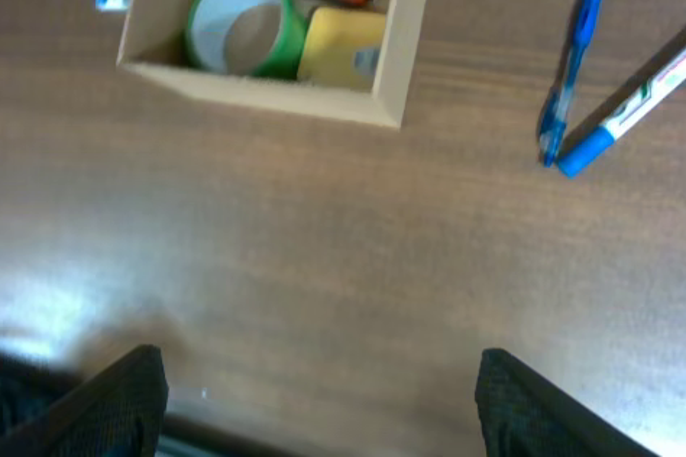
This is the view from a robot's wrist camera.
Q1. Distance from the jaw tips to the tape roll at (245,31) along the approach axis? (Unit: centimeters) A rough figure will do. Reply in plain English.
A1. Looking down the gripper's axis, the fingertips are behind the tape roll at (245,31) by 36 cm.

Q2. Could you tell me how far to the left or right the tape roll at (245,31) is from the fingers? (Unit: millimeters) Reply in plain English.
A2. The lateral offset of the tape roll at (245,31) from the gripper fingertips is 71 mm to the left.

